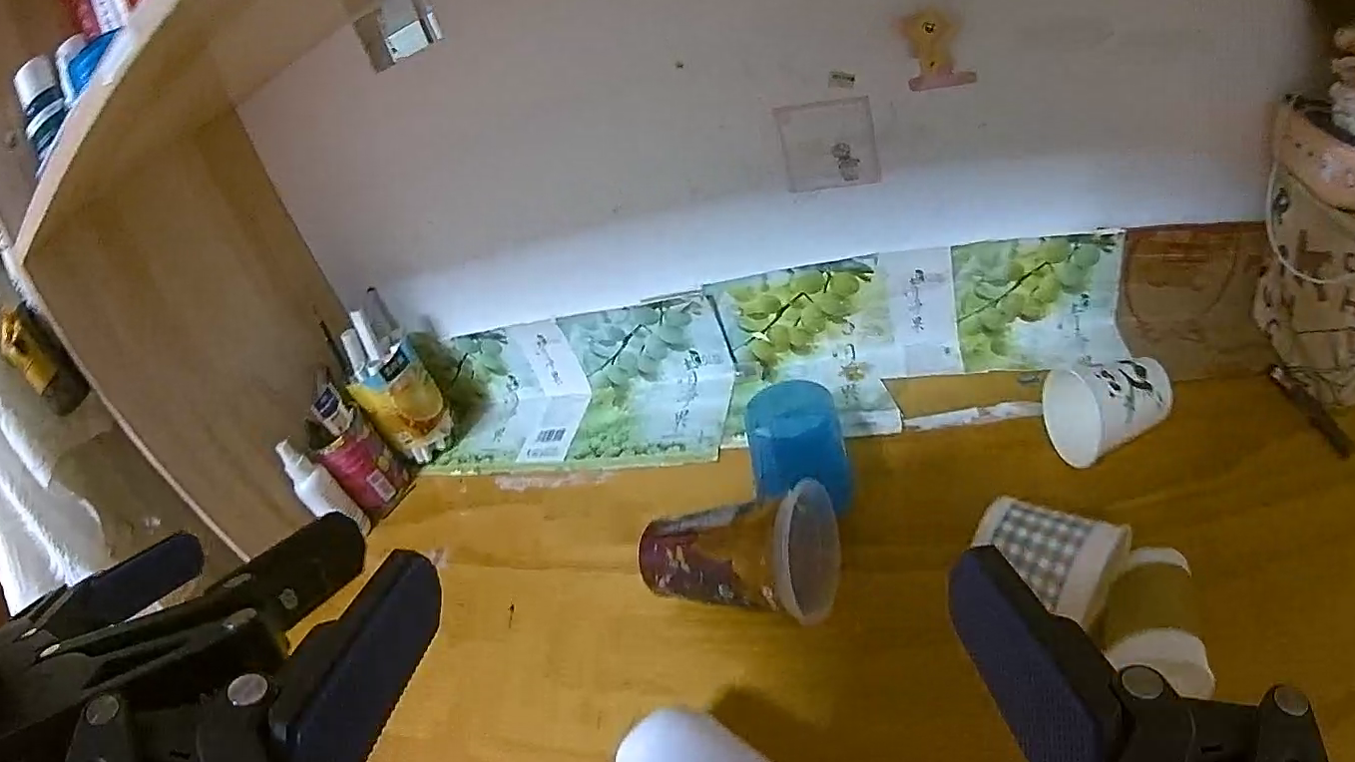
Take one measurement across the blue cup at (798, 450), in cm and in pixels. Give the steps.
Actual size ≈ 6.8 cm
Edge pixels: (750, 459), (845, 443)
Size in pixels = √((845 − 750)² + (459 − 443)²) = 96 px
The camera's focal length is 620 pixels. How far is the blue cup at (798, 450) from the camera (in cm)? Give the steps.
Depth = focal length × actual size ÷ size in pixels = 620 × 6.8 ÷ 96 = 43.9 cm
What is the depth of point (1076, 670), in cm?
6.9
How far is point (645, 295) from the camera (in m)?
0.547
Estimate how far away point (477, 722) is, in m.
0.369
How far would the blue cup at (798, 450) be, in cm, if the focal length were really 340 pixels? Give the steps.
Depth = focal length × actual size ÷ size in pixels = 340 × 6.8 ÷ 96 = 24.1 cm
